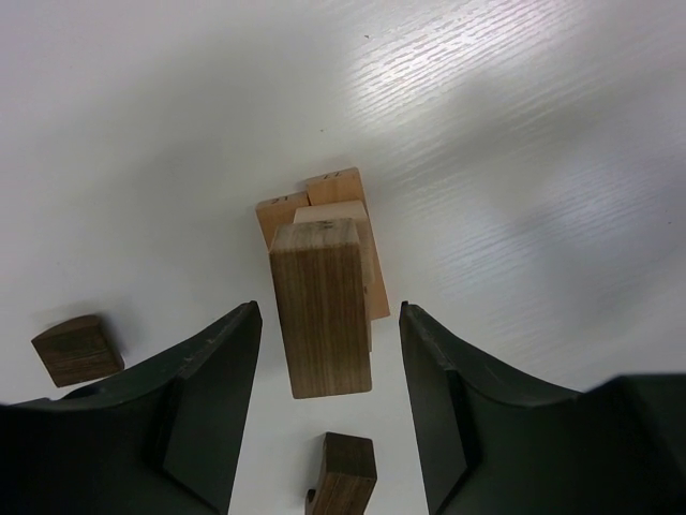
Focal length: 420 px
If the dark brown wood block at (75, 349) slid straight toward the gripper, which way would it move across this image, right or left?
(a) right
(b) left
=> (a)
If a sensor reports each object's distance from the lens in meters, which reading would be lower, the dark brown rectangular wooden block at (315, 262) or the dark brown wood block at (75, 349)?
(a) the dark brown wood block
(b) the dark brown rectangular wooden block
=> (b)
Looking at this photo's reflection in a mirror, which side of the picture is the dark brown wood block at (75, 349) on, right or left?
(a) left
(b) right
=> (b)
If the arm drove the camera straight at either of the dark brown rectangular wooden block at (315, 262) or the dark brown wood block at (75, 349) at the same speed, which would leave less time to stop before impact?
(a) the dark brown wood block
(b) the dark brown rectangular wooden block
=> (b)
